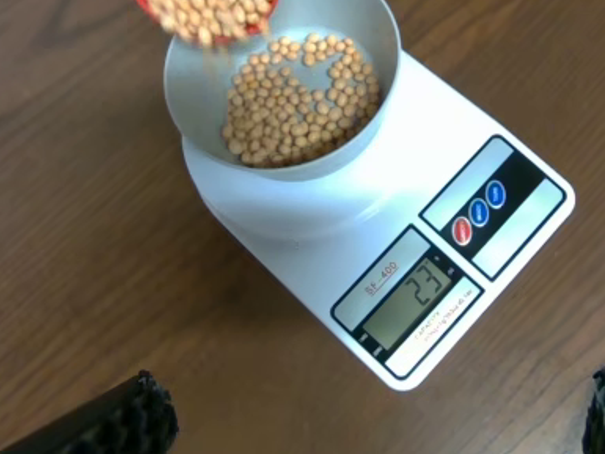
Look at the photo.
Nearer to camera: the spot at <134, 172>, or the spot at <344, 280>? The spot at <344, 280>.
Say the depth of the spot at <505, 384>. 26.6 centimetres.
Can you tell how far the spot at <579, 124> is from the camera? 29.3 centimetres.
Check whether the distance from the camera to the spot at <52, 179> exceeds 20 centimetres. Yes.
